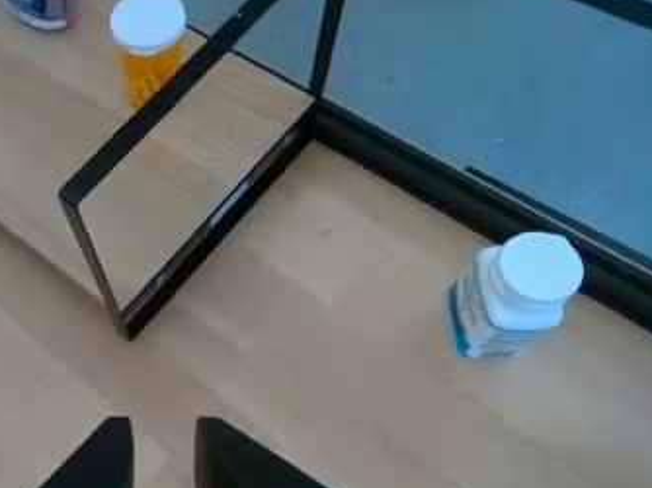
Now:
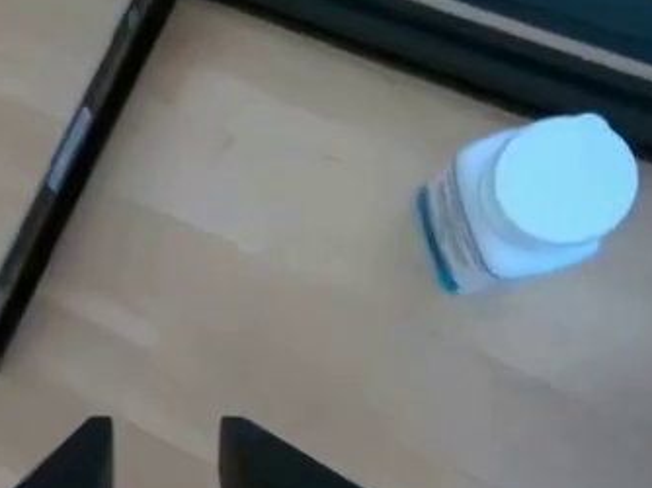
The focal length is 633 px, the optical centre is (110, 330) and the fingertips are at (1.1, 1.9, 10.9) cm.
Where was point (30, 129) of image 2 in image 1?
[206, 185]
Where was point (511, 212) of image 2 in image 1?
[506, 276]
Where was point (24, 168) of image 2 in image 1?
[197, 207]
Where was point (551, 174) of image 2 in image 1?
[533, 257]
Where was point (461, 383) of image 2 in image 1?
[464, 423]
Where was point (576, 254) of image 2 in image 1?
[549, 320]
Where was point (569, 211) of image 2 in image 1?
[542, 281]
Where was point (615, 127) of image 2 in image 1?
[573, 245]
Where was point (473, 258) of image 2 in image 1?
[481, 317]
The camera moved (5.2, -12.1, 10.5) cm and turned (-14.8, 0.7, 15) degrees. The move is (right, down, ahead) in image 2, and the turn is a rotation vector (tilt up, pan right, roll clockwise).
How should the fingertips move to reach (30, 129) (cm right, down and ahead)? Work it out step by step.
Same point in image 1: (206, 185)
Lens distortion: small
With the camera's turn undone = (206, 185) rotated by (14.8, -0.7, -15) degrees = (140, -22)
Parallax in y = -22 − 129 = -151 px
Pixels from centre = -22 − 330 = -352 px
Depth = (focal length × move down − pixels from centre × move ahead) / parallax = (633 × (-12.1) − (-352) × 10.5) / (-151) = (-7659.3 − (-3696)) / (-151) = -3963.3 / (-151) = 26.2 cm
Right of the camera = (x − centre x) × depth / focal length = (30 − 110) × 26.2 / 633 = -3.3 cm
Down from the camera = (y − centre y) × depth / focal length = (129 − 330) × 26.2 / 633 = -8.3 cm
Offset = (right, down, depth) − fingertips = (-3.3, -8.3, 26.2) − (1.1, 1.9, 10.9) = (-4.4, -10.2, 15.3) cm
Would closing now pinch that exact spot? no
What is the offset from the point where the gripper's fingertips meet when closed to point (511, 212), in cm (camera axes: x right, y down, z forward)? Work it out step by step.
Same point in image 1: (506, 276)
Lens distortion: small
With the camera's turn undone = (506, 276) rotated by (14.8, -0.7, -15) degrees = (475, -4)
Parallax in y = -4 − 212 = -216 px
Pixels from centre = -4 − 330 = -334 px
Depth = (focal length × move down − pixels from centre × move ahead) / parallax = (633 × (-12.1) − (-334) × 10.5) / (-216) = (-7659.3 − (-3507)) / (-216) = -4152.3 / (-216) = 19.2 cm
Right of the camera = (x − centre x) × depth / focal length = (511 − 110) × 19.2 / 633 = 12.2 cm
Down from the camera = (y − centre y) × depth / focal length = (212 − 330) × 19.2 / 633 = -3.6 cm
Offset = (right, down, depth) − fingertips = (12.2, -3.6, 19.2) − (1.1, 1.9, 10.9) = (11.1, -5.5, 8.3) cm
Would closing now pinch that exact spot? no
